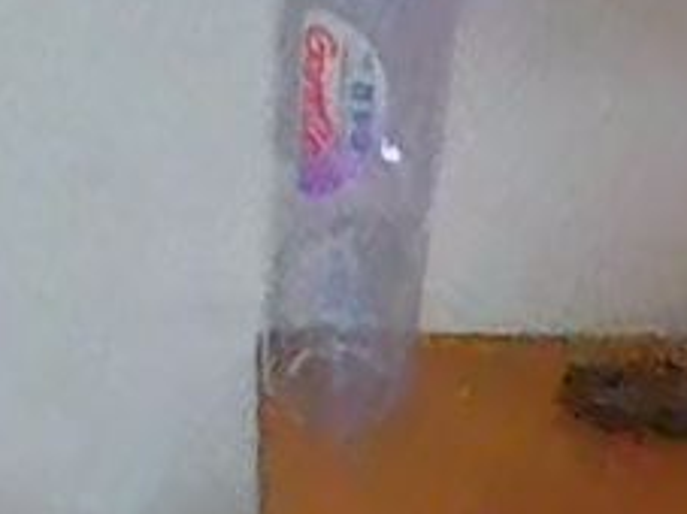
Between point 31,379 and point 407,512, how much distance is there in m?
0.175

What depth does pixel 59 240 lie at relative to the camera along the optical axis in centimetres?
68.2

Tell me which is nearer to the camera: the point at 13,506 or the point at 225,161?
the point at 225,161

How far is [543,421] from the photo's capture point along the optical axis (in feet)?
2.395

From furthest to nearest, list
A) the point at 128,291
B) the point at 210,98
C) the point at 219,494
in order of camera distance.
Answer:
the point at 219,494
the point at 128,291
the point at 210,98

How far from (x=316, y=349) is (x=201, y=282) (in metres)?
0.060

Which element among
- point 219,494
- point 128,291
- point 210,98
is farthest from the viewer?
point 219,494

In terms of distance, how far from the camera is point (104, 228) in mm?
676

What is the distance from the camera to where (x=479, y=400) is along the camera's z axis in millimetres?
728

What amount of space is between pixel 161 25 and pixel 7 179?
100mm

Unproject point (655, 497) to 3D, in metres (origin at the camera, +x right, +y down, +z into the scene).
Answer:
(0.136, 0.105, 0.738)

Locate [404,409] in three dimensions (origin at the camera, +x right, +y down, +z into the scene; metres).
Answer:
(0.026, 0.066, 0.729)

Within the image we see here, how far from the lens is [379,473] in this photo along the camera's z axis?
743mm

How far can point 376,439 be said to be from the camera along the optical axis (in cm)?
73.5

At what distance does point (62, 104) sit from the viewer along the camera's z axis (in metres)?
0.650

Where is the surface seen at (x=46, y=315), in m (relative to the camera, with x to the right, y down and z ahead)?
(-0.124, 0.025, 0.708)

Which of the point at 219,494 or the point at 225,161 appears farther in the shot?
the point at 219,494

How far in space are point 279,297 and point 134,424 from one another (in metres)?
0.102

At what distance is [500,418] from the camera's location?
0.732 meters

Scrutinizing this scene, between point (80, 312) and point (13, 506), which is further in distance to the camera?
point (13, 506)

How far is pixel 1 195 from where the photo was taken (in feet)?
2.213

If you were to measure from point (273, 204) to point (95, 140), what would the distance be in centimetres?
7.2
